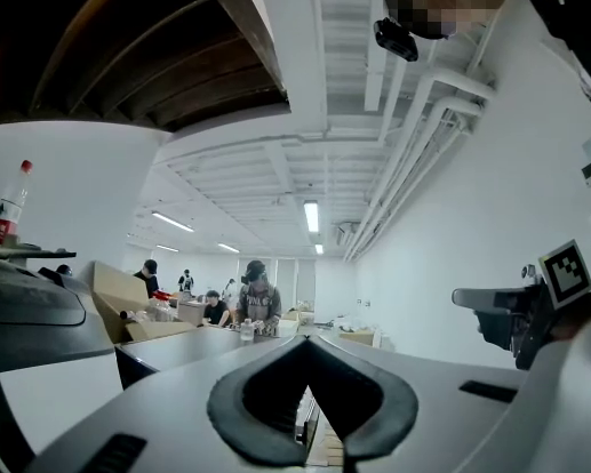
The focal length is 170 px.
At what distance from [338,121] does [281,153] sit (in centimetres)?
77.5

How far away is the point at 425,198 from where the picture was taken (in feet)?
5.193

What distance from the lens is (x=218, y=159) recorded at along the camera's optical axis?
2.050 m

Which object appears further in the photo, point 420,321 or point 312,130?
point 420,321

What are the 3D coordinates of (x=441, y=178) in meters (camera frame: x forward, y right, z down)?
(1.270, 1.354, -0.577)

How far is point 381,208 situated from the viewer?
219.5 centimetres

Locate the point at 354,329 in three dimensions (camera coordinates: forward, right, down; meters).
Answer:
(2.840, 1.111, 1.756)

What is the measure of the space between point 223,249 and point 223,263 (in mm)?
384

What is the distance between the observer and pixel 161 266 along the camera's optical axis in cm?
468.4

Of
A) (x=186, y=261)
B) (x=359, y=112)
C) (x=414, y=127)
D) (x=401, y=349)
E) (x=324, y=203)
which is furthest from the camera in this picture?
(x=186, y=261)

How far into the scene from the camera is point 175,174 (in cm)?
225.3

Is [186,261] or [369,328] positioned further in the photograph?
[186,261]

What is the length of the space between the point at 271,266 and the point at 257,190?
298.4cm

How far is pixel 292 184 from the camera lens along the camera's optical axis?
2.354m

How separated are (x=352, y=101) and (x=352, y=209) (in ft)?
6.978

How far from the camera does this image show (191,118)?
1.366m

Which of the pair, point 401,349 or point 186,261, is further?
point 186,261

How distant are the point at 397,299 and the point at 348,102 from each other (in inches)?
100.61

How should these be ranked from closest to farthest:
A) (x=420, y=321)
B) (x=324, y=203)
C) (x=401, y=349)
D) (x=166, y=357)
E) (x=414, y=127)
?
(x=166, y=357) → (x=414, y=127) → (x=420, y=321) → (x=401, y=349) → (x=324, y=203)

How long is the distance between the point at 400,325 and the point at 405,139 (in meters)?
2.320

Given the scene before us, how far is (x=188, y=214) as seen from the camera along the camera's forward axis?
142.61 inches

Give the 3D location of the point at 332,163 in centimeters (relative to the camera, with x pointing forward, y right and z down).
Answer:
(203.9, 44.2, -91.0)

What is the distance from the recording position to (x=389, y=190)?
6.081ft
